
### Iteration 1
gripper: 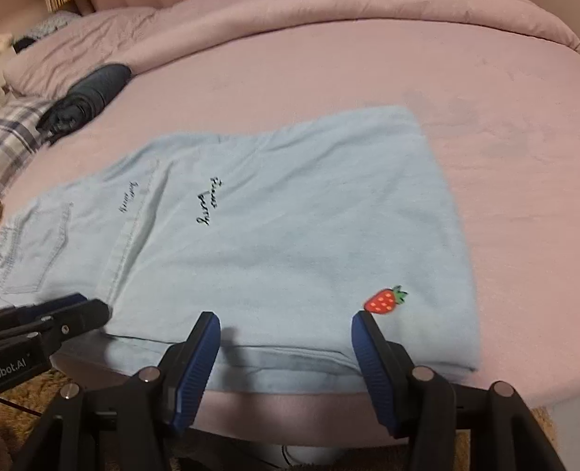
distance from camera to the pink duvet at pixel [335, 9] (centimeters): 47
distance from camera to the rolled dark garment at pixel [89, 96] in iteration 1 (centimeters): 47

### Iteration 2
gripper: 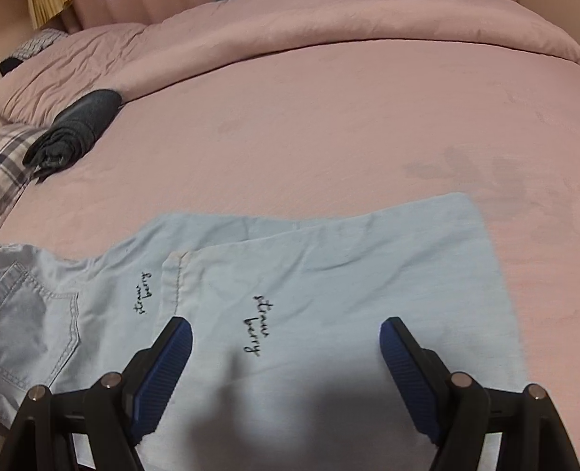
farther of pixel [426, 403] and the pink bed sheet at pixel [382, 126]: pink bed sheet at pixel [382, 126]
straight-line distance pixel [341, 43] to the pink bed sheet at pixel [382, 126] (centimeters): 35
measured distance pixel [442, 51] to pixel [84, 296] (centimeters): 62
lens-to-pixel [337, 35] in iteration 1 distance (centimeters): 42
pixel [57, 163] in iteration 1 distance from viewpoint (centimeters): 41
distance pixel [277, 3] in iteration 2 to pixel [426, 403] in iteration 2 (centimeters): 90
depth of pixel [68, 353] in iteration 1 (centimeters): 15
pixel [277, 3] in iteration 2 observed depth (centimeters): 63
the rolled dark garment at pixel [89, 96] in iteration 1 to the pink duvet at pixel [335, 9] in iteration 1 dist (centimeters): 56
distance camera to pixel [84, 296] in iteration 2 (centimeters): 19
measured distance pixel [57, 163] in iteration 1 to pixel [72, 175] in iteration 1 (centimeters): 14
